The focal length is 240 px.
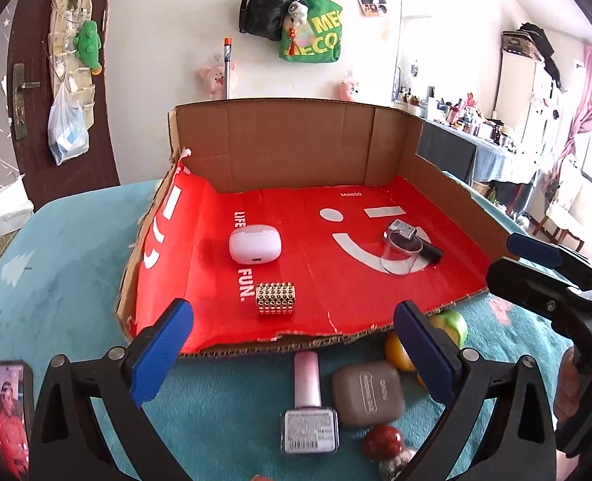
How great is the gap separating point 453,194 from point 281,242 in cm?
23.4

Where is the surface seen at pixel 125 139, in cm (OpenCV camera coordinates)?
(-98.0, -57.0, 105.8)

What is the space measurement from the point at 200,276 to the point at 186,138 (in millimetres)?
194

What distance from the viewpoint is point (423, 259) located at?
0.259 metres

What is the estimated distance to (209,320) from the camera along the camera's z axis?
178 millimetres

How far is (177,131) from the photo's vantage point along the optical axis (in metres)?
0.272

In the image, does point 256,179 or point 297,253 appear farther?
point 256,179

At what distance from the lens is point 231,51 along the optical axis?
94.2 cm

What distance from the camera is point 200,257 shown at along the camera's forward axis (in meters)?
0.221

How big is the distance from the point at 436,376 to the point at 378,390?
8.4 cm

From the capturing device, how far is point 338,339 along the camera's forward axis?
0.140 m

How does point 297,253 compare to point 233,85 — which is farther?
point 233,85

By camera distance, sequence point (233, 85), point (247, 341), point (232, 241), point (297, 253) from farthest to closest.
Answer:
point (233, 85) > point (297, 253) > point (232, 241) > point (247, 341)

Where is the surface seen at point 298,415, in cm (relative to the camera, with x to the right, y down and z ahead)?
(0.2, 10.5, 11.9)

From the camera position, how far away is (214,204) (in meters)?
0.308

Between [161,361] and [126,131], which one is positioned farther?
[126,131]

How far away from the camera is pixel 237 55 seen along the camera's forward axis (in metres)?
0.964

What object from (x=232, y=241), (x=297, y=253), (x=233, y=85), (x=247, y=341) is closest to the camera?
(x=247, y=341)

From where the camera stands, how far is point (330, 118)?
1.011 feet

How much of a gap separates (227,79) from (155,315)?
1.176m

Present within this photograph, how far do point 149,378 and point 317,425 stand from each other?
0.335 ft

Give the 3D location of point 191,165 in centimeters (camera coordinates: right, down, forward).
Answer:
(-14.5, -10.3, 30.5)

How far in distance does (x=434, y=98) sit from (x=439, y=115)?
0.409 feet
